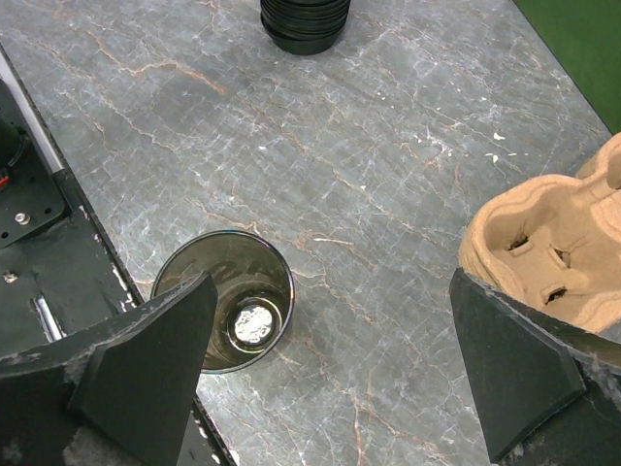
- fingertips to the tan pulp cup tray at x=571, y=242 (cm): 24
